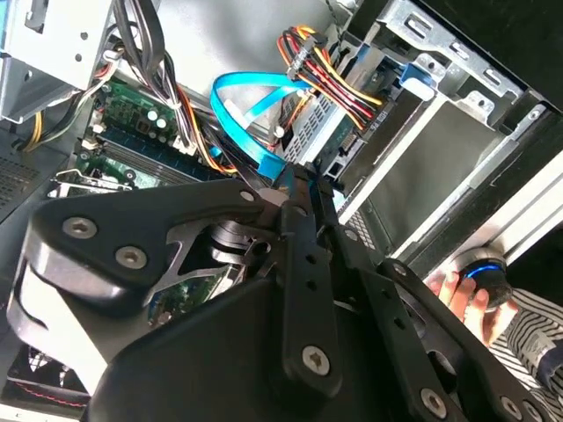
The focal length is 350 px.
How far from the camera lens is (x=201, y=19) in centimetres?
28.8

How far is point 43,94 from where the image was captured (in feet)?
0.65

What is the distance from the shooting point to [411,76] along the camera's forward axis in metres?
0.17

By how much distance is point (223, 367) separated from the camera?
2.45 inches

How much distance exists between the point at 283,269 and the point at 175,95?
0.655 feet

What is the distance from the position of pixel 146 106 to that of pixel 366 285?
279mm

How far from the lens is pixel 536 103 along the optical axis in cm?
16.7

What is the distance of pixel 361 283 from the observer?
0.312 ft

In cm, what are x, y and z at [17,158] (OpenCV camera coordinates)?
(-22.8, -4.4, 30.0)

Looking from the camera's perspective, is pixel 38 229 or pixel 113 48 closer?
pixel 38 229

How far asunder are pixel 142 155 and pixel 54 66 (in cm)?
14.9

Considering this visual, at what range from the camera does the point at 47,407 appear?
0.29 meters

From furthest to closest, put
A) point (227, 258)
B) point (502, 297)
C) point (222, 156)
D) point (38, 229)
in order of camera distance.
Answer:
point (502, 297)
point (222, 156)
point (227, 258)
point (38, 229)

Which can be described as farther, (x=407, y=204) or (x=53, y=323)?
(x=407, y=204)

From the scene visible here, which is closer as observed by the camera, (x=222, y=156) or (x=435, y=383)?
(x=435, y=383)

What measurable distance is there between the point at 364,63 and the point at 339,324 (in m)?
0.15

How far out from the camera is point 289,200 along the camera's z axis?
12.2 centimetres

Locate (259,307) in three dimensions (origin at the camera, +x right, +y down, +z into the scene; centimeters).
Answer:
(-0.4, 2.2, 7.9)

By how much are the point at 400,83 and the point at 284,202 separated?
9.5 cm

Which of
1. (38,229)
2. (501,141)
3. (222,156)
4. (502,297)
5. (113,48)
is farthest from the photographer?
(502,297)

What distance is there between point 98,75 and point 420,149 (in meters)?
0.26

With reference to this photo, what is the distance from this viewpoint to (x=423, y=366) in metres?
0.07

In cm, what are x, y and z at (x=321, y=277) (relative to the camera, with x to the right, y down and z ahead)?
(1.0, 1.7, 8.7)
